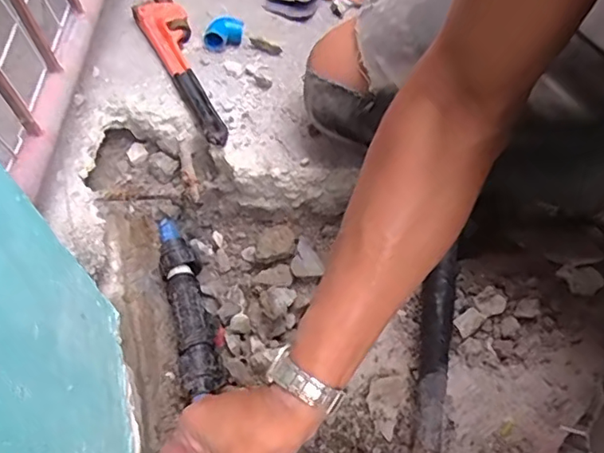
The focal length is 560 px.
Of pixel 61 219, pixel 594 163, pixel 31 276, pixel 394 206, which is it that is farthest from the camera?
pixel 594 163

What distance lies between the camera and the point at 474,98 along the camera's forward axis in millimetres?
360

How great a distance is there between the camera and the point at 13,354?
0.262m

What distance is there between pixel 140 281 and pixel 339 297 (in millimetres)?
288

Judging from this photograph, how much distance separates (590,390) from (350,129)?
1.109ft

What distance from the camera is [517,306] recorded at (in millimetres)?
559

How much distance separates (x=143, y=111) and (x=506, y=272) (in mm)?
426

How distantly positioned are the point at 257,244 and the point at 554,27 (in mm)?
392

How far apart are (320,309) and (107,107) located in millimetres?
358

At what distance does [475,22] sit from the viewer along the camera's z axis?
1.075 ft

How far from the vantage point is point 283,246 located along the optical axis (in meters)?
0.631

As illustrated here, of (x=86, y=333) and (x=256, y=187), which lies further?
(x=256, y=187)

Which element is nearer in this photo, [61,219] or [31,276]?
[31,276]

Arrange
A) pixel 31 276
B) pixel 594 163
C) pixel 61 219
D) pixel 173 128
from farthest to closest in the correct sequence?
pixel 173 128, pixel 594 163, pixel 61 219, pixel 31 276

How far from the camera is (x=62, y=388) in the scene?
309mm

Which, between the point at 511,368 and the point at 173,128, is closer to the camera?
the point at 511,368

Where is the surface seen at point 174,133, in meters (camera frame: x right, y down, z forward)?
(-0.143, -0.103, 0.636)

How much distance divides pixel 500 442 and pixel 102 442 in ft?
1.121

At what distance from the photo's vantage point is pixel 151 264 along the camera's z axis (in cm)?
62.5

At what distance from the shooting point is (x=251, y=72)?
679 millimetres

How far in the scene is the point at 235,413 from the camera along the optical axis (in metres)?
0.404

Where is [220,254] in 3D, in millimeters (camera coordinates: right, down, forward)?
(-95, 33, 646)

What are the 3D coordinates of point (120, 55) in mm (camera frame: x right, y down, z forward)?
(-206, -192, 649)
